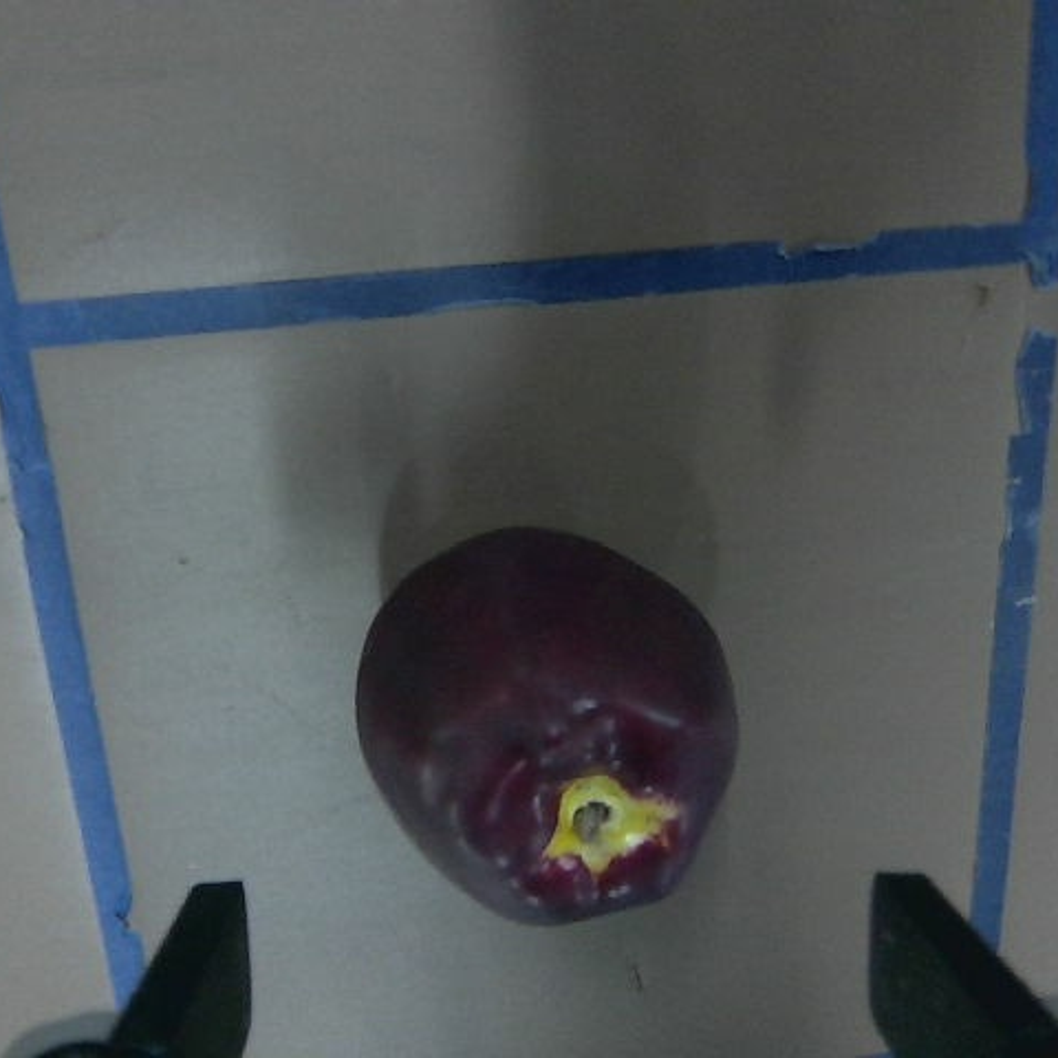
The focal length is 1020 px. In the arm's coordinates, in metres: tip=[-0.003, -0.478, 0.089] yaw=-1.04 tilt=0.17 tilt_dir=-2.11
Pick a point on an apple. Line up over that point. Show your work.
Apple: pixel (547, 715)
Spot straight below the gripper: (532, 822)
Offset right in the picture ≈ 0.004 m
Offset up in the picture ≈ 0.019 m
Picture right, in the arm's axes = (cos(yaw), sin(yaw)) = (cos(-1.04), sin(-1.04)) = (0.506, -0.862)
Picture up, in the arm's axes = (-sin(yaw), cos(yaw)) = (0.862, 0.506)
Move = offset right · picture right + offset up · picture up = 0.004 · (0.506, -0.862) + 0.019 · (0.862, 0.506) = (0.018, 0.006) m
Target = tip + move = (-0.003, -0.478) + (0.018, 0.006) = (0.015, -0.472) m
Length of the move = √(0.018² + 0.006²) = 0.019 m
Lined up to begin with (within 0.02 m)? 0.019 < 0.02, so yes
